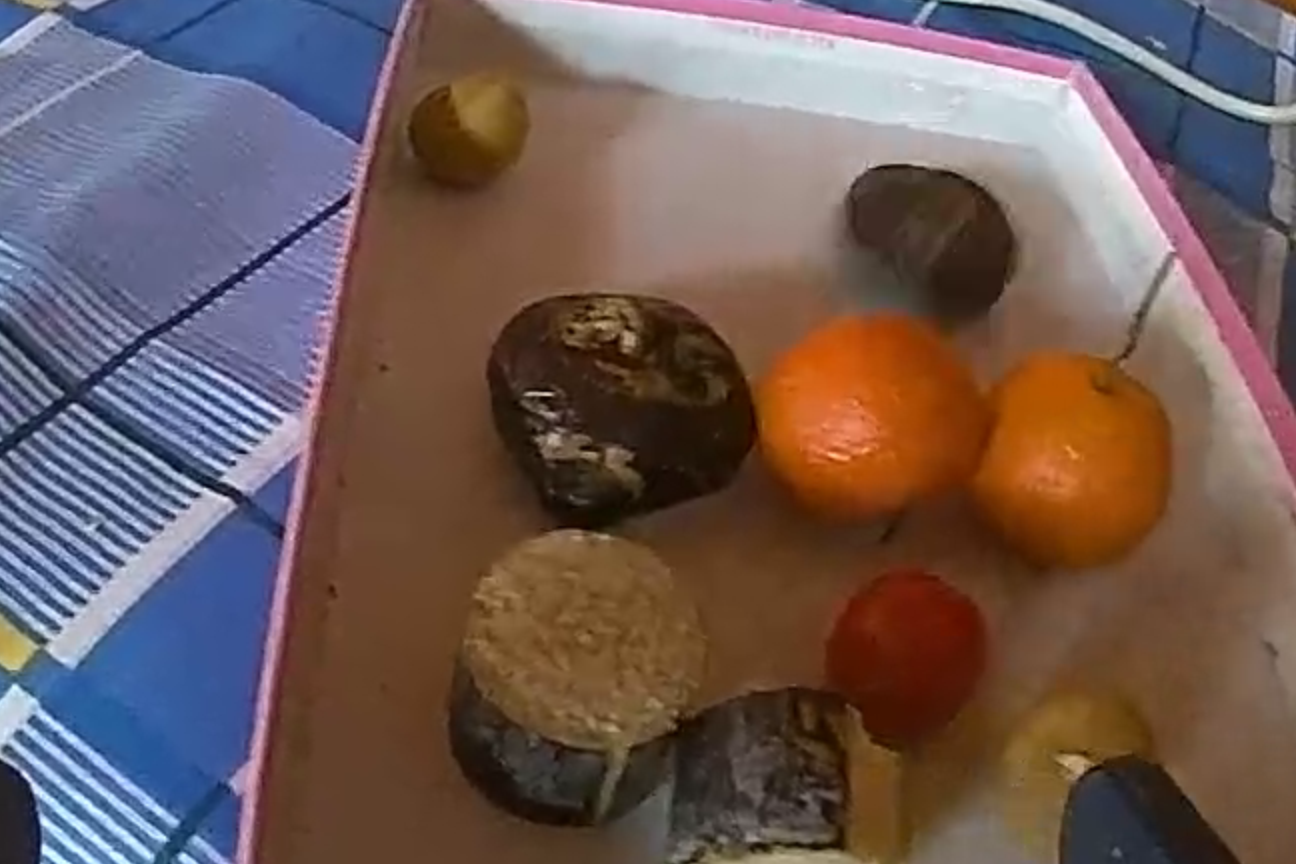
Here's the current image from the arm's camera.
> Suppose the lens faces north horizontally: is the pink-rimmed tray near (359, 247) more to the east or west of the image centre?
west
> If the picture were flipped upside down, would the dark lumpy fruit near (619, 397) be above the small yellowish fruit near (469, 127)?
yes
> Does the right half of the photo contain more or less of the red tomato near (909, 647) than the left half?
more
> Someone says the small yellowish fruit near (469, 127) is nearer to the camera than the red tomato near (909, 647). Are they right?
no
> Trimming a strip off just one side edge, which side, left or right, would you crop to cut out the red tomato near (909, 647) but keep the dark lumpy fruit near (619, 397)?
right
